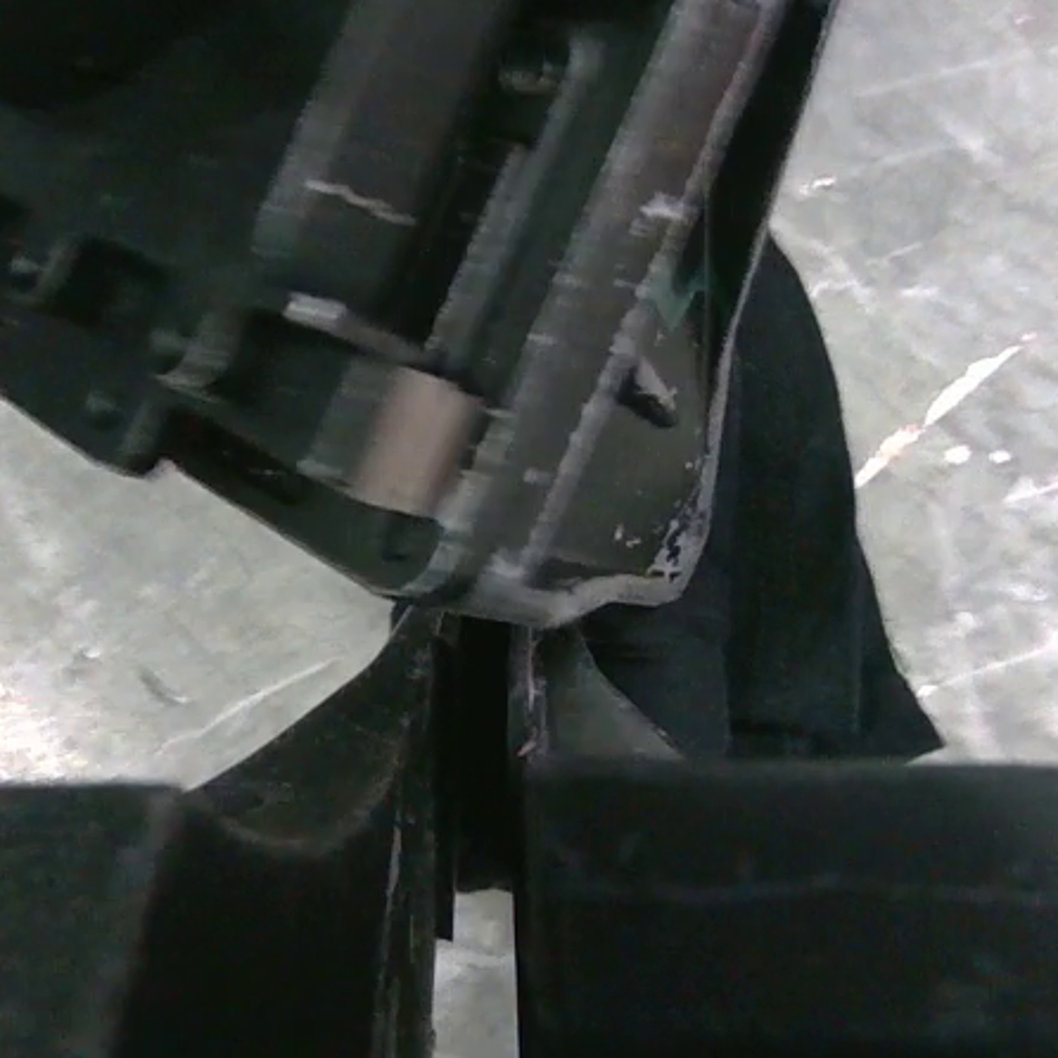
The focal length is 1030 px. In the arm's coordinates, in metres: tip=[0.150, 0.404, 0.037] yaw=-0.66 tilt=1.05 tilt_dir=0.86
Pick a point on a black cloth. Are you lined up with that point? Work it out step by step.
Black cloth: at (757, 667)
Spot straight below the gripper: (503, 613)
Offset right in the image ≈ 0.043 m
Offset up in the image ≈ -0.008 m
Image right, in the arm's axes = (cos(yaw), sin(yaw)) = (cos(-0.66), sin(-0.66)) = (0.790, -0.613)
Image up, in the arm's axes = (-sin(yaw), cos(yaw)) = (0.613, 0.790)
Move = offset right × image right + offset up × image up = 0.043 × (0.790, -0.613) + (-0.008) × (0.613, 0.790) = (0.029, -0.033) m
Goal = tip + move = (0.150, 0.404) + (0.029, -0.033) = (0.179, 0.371) m
Distance to move = √(0.029² + (-0.033)²) = 0.044 m
Lined up (within 0.02 m)? 0.044 ≥ 0.02, so no
